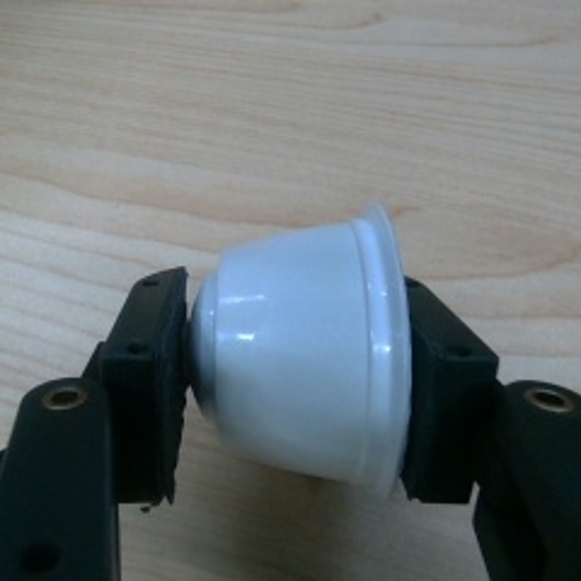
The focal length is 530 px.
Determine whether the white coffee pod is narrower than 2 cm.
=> nope
